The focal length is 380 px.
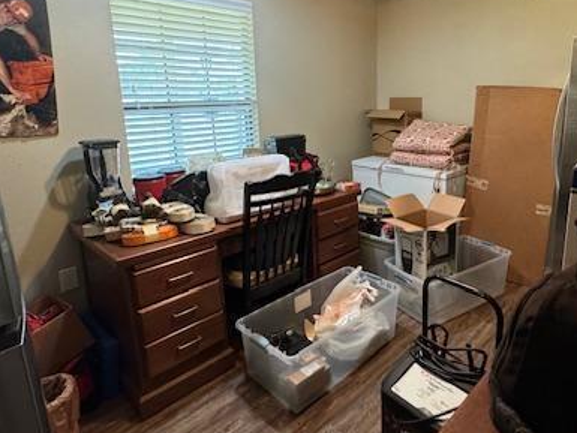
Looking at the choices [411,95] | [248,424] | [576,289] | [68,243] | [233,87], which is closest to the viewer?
[576,289]

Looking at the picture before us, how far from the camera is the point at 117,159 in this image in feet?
7.40

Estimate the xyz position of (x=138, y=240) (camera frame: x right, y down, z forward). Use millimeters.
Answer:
(-641, 87, 1889)

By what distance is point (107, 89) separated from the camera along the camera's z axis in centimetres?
226

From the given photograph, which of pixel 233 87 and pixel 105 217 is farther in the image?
pixel 233 87

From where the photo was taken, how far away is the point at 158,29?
7.80 ft

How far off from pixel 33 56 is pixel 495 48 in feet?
9.83

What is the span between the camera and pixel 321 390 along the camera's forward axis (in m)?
1.94

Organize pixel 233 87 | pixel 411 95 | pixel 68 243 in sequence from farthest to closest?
pixel 411 95
pixel 233 87
pixel 68 243

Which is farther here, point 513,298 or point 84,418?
point 513,298

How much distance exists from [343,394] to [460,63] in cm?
267

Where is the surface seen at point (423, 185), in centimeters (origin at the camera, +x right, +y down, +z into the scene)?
(109, -26, 284)

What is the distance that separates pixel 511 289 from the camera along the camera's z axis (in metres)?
2.62

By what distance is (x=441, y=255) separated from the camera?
7.79 ft

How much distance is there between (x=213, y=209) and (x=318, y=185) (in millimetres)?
723

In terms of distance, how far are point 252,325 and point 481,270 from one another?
1.49m

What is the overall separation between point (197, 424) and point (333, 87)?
2.60 metres

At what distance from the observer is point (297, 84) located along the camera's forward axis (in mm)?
3041

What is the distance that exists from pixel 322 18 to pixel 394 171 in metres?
1.45

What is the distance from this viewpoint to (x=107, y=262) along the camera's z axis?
1.93 meters

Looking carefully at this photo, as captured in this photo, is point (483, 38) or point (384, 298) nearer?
point (384, 298)

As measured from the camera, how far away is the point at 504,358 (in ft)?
2.05

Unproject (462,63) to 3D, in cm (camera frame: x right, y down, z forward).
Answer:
(151, -132, 290)
